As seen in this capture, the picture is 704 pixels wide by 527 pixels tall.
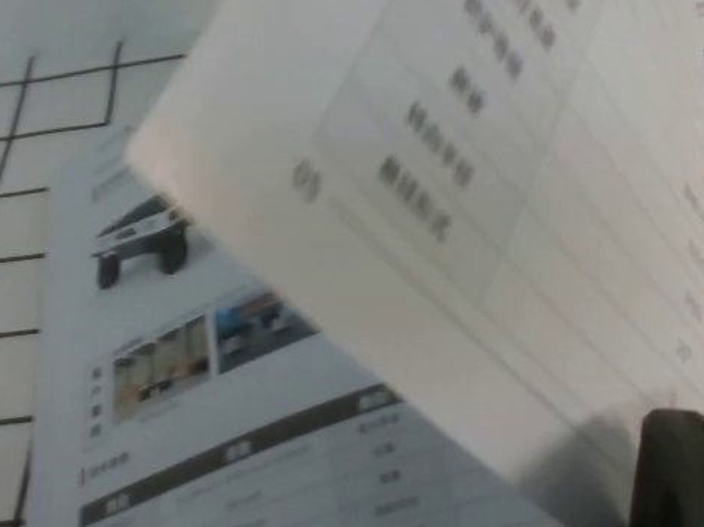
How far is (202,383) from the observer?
0.297m

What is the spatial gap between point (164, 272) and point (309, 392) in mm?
86

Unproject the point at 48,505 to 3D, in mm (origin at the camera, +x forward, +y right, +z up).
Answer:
(298, -100, -79)

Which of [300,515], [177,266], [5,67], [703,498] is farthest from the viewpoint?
[5,67]

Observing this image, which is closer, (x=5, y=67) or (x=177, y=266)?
(x=177, y=266)

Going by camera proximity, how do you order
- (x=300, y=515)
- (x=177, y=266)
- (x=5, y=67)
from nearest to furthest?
(x=300, y=515), (x=177, y=266), (x=5, y=67)

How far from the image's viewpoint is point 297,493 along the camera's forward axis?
0.264 m

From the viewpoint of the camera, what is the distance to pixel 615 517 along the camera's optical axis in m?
0.132

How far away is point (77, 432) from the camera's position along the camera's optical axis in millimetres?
300

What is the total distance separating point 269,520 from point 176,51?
260 millimetres

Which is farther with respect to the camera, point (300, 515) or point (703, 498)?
point (300, 515)

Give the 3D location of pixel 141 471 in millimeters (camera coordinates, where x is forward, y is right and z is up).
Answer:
(283, -66, -65)

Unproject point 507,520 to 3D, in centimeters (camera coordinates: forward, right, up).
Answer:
(24.8, 4.2, -7.0)

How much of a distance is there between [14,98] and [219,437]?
251mm

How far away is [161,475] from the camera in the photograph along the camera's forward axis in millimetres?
280

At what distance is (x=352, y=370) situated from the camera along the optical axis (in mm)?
288

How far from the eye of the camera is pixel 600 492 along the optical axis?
0.129 metres

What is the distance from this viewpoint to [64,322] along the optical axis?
13.68 inches

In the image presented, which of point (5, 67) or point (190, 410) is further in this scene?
point (5, 67)

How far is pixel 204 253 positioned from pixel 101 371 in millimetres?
57

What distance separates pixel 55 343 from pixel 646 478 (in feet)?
0.909

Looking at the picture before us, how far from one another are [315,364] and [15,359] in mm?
132

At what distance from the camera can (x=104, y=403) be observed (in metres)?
0.305
